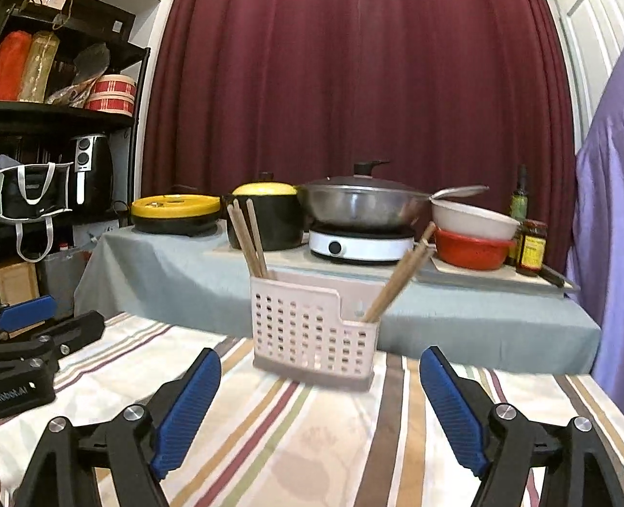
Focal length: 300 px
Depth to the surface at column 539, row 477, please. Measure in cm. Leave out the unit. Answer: 17.9
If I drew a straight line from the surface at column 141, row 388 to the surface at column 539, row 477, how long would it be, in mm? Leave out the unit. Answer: 520
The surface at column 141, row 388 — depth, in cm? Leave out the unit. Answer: 34.1
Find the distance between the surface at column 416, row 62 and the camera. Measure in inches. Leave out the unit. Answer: 34.0
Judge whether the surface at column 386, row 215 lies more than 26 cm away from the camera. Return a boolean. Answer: True
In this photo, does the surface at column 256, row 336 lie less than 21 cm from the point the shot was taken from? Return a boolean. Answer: False
